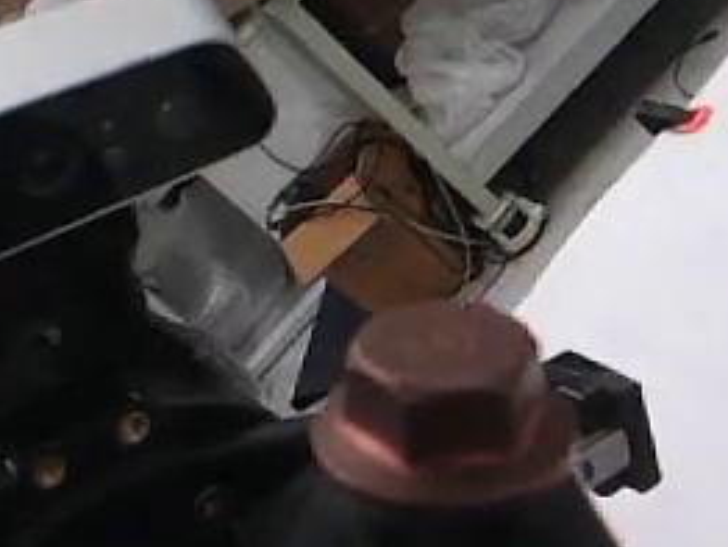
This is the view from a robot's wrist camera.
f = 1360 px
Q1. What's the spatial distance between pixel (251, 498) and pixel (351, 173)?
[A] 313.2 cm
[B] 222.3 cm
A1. [B]

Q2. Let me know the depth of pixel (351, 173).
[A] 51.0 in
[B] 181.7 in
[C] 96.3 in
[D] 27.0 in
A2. [C]

